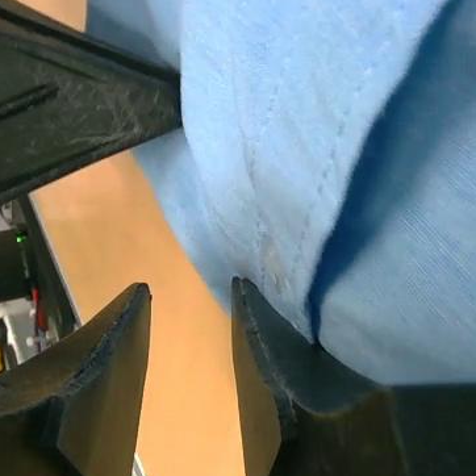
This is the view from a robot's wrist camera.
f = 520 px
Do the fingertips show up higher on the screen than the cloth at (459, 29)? No.
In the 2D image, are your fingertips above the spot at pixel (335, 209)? No.
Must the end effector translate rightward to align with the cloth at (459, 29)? Yes.
